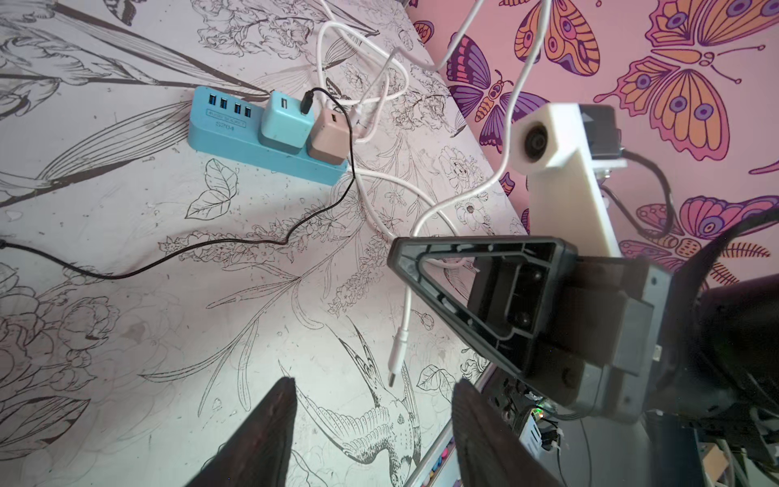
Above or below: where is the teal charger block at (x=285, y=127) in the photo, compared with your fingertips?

above

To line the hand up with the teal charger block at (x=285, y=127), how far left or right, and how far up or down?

left by 0.085 meters; up by 0.059 meters

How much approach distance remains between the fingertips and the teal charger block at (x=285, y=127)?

0.209 meters

